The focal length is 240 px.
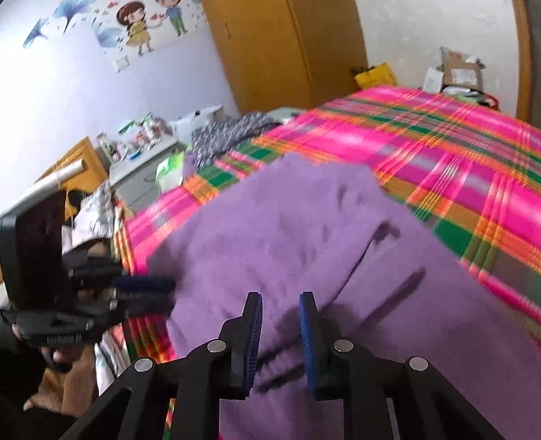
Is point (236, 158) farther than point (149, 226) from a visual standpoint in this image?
Yes

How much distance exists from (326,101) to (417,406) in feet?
4.457

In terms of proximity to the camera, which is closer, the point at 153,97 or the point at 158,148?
the point at 158,148

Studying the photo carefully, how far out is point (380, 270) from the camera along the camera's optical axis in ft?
0.449

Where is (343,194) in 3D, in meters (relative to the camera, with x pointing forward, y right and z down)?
(0.200, 0.061, -0.022)

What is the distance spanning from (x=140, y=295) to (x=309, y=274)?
145mm

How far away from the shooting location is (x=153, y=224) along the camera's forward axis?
0.313 metres

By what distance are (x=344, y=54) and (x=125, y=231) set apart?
4.555 feet

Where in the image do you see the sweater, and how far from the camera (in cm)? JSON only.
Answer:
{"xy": [323, 240], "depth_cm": 17.4}

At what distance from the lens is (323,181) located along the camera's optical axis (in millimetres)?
218

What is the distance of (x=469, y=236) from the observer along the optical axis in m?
0.161

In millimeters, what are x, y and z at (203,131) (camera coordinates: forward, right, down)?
(657, -194, -256)

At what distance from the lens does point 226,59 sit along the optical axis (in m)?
1.274

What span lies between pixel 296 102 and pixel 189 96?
0.808 metres

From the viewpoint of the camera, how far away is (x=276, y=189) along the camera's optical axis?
9.24 inches

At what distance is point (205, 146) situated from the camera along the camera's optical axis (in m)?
0.591

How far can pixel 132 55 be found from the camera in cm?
110.1

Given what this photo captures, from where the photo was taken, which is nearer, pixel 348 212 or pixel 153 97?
pixel 348 212
